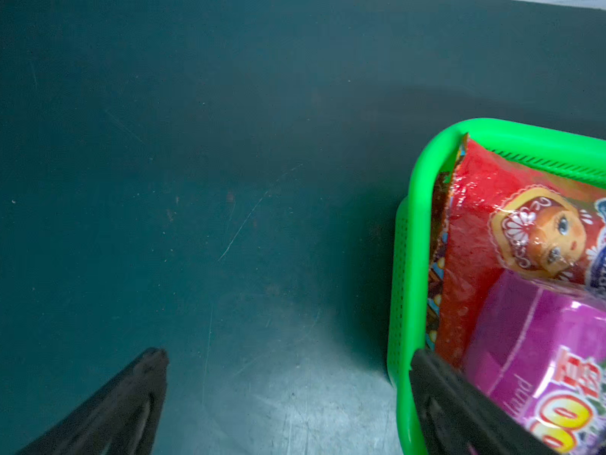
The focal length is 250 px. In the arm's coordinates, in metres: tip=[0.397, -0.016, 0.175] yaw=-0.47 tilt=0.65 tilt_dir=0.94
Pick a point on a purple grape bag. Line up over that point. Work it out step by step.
Purple grape bag: pixel (556, 357)
Going straight down, the gripper lands at: (270, 305)
Offset right in the image: about 0.136 m
Offset up in the image: about -0.009 m
Image right, in the arm's axes = (cos(yaw), sin(yaw)) = (cos(-0.47), sin(-0.47)) = (0.892, -0.453)
Image up, in the arm's axes = (-sin(yaw), cos(yaw)) = (0.453, 0.892)
Move = offset right * image right + offset up * image up = 0.136 * (0.892, -0.453) + (-0.009) * (0.453, 0.892) = (0.117, -0.070) m
New position = tip + move = (0.397, -0.016) + (0.117, -0.070) = (0.514, -0.086) m
Length of the move = sqrt(0.117^2 + (-0.070)^2) = 0.136 m
Lined up already (within 0.02 m)? 0.136 >= 0.02, so no
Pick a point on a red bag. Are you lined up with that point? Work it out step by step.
Red bag: pixel (541, 225)
Going straight down, the gripper lands at: (270, 305)
Offset right in the image: about 0.178 m
Offset up in the image: about 0.059 m
Image right, in the arm's axes = (cos(yaw), sin(yaw)) = (cos(-0.47), sin(-0.47)) = (0.892, -0.453)
Image up, in the arm's axes = (-sin(yaw), cos(yaw)) = (0.453, 0.892)
Move = offset right * image right + offset up * image up = 0.178 * (0.892, -0.453) + 0.059 * (0.453, 0.892) = (0.186, -0.028) m
New position = tip + move = (0.397, -0.016) + (0.186, -0.028) = (0.583, -0.044) m
Length of the move = sqrt(0.186^2 + (-0.028)^2) = 0.188 m
Lined up (within 0.02 m)? 0.188 >= 0.02, so no
